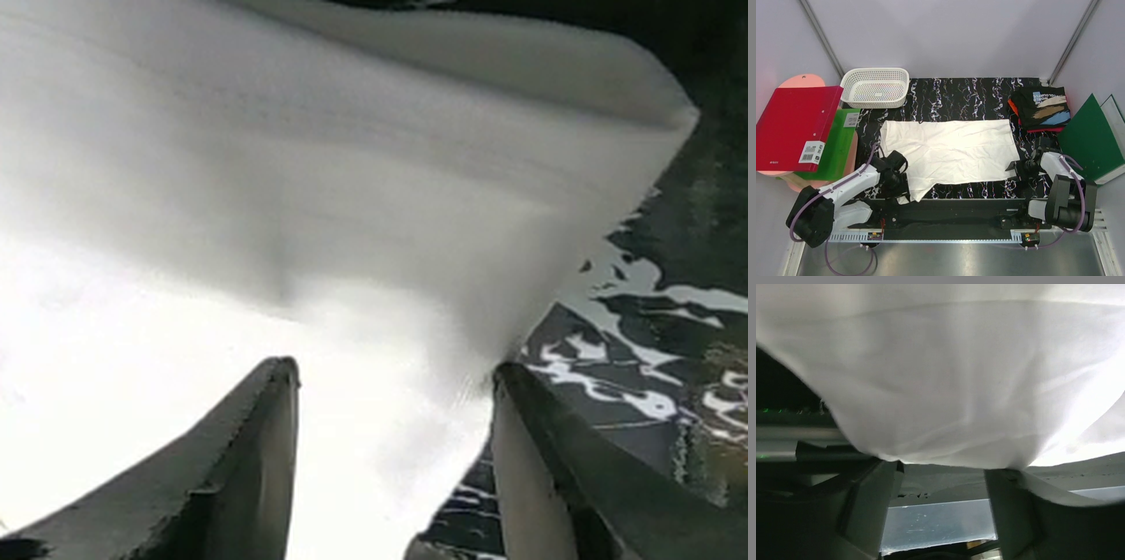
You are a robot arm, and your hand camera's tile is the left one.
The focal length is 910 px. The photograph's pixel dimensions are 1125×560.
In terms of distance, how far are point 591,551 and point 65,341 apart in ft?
0.474

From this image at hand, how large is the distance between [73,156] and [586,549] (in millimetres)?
88

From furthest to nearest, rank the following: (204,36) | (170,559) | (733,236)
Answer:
(733,236) > (204,36) > (170,559)

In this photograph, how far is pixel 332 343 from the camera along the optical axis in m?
0.166

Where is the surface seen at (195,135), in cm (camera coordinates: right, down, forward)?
(-2.2, -1.8, 11.3)

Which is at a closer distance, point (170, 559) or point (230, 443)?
point (170, 559)

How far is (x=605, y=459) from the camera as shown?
0.099m

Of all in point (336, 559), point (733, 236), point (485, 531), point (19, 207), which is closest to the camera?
point (733, 236)

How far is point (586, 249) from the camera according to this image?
0.112 meters

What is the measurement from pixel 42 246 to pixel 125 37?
0.070m

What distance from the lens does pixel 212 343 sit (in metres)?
0.178

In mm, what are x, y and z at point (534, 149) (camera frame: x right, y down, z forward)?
(17, -14, 93)

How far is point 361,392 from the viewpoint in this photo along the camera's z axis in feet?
0.592

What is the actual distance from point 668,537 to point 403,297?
7.1 centimetres

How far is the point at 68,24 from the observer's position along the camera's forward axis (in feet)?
0.322

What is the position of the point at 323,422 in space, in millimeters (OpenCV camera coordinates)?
(-11, 31, 200)

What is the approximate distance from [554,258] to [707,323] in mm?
34

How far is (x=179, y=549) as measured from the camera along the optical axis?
2.97 inches

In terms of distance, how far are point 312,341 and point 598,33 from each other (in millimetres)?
93

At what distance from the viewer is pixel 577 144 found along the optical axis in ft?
0.298

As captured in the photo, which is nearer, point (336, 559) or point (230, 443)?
point (230, 443)

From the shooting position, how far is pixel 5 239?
157 millimetres

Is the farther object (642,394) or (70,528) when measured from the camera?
(642,394)
